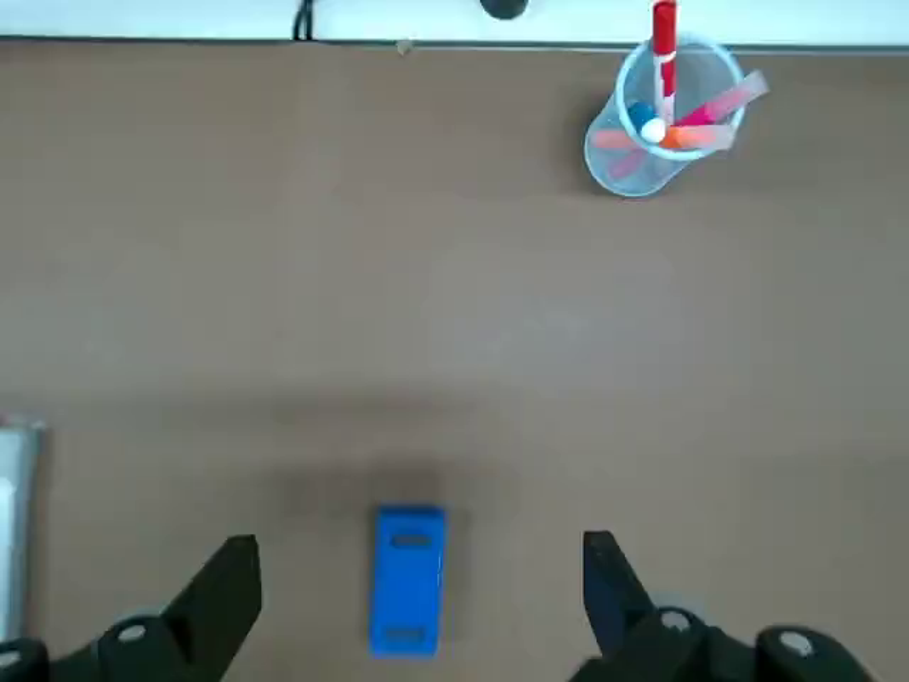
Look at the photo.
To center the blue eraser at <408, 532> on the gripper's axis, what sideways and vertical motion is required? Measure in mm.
29 millimeters to the left; 120 millimeters down
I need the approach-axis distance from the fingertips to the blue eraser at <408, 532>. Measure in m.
0.253 meters
